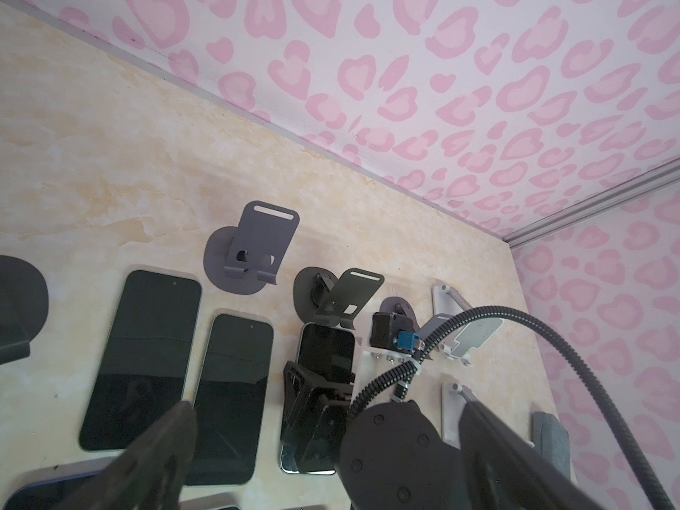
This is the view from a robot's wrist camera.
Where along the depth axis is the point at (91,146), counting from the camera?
Roughly 0.300 m from the viewpoint.
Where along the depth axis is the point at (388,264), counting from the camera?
Roughly 0.505 m from the viewpoint.
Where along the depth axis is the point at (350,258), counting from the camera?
Roughly 0.460 m from the viewpoint.
